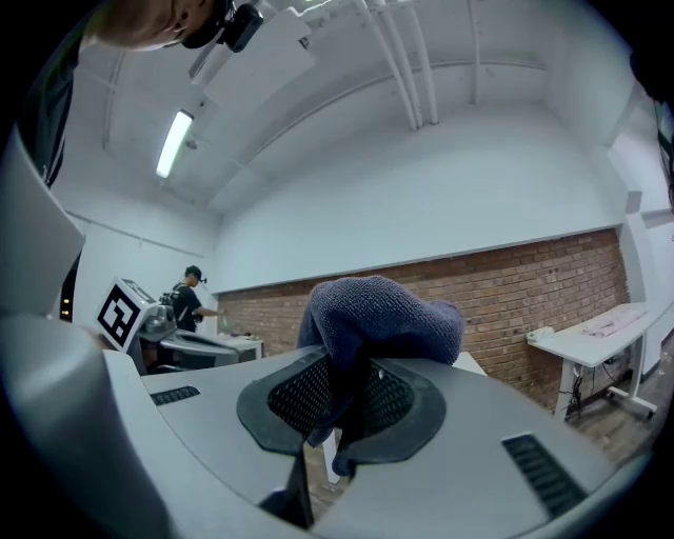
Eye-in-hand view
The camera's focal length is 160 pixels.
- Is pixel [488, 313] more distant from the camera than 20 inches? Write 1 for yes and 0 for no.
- 1
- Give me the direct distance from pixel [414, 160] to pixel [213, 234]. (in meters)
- ~3.776 meters
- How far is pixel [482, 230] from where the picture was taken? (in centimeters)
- ~82.0 centimeters
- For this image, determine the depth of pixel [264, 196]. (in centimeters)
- ~215.9 centimeters
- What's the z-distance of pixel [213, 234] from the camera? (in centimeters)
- ~281.3 centimeters
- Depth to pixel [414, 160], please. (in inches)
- ~45.5 inches
